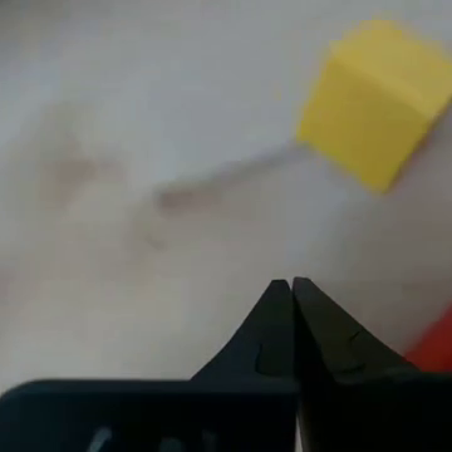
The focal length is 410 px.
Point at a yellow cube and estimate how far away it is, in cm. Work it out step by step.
Position in the image: (393, 79)
Edges: (332, 160), (416, 38)
Apparent size = √((416 - 332)² + (160 - 38)²) = 148 px
Real size ≈ 4.0 cm
Distance = focal length · real size / apparent size = 410 · 4.0 / 148 = 11.1 cm
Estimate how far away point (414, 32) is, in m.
0.117
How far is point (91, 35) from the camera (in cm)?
14.8
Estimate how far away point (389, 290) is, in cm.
11.9
